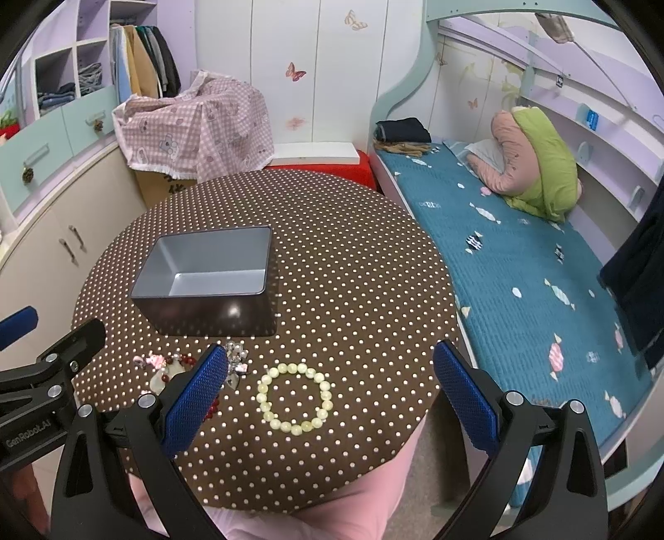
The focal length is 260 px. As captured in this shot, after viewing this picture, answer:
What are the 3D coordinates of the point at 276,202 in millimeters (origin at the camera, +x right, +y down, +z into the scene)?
(-88, -128, 424)

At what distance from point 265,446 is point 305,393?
0.06m

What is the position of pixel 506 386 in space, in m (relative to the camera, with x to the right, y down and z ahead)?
(0.427, 0.261, 0.465)

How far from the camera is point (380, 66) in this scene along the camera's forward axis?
46.08 inches

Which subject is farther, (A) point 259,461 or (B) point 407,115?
(B) point 407,115

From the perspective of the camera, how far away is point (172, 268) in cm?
29.0

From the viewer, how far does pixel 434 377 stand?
0.731ft

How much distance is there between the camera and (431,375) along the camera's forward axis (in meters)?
0.23

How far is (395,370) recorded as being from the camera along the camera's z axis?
0.757ft

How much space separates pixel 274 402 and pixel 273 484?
7.7 cm

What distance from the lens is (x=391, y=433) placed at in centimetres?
18.8

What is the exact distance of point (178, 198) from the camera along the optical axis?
1.465 ft

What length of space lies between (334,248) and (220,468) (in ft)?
0.95

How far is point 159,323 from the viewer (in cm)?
22.7

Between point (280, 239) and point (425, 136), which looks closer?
point (280, 239)

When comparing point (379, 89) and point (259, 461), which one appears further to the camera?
point (379, 89)

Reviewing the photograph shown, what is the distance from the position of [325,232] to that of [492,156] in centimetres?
135.5

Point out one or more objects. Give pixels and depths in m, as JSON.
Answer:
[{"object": "table", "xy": [374, 266], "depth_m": 0.325}]
